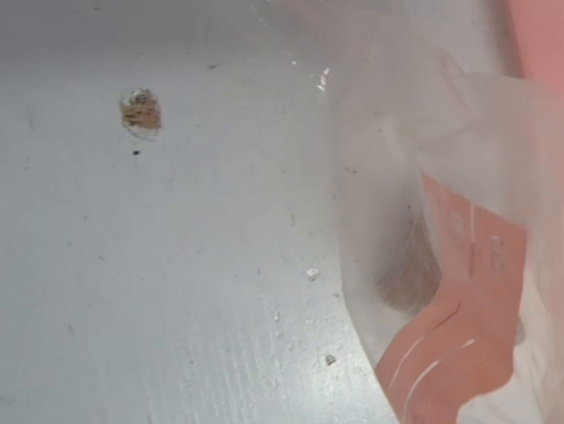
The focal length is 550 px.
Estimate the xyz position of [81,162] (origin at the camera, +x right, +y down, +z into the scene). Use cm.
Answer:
(-5.3, -1.5, 19.8)

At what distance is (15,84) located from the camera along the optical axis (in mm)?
193

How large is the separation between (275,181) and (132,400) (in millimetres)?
79

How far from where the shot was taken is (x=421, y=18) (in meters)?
0.182

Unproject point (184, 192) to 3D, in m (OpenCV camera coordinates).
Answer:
(-0.027, -0.006, 0.200)

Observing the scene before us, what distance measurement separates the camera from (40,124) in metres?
0.195

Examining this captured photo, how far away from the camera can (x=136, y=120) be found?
0.194 metres

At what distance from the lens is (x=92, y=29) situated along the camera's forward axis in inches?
7.39

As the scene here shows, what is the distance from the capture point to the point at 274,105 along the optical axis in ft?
0.629

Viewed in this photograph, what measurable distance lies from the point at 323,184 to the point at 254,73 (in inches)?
1.58

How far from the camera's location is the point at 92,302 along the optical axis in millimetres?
210

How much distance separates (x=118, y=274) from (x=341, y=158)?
0.073 meters

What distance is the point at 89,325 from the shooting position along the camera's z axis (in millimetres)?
212

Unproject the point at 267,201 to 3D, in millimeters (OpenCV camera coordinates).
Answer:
(-3, -3, 201)

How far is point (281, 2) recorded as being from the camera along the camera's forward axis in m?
0.183

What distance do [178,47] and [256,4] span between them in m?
0.025
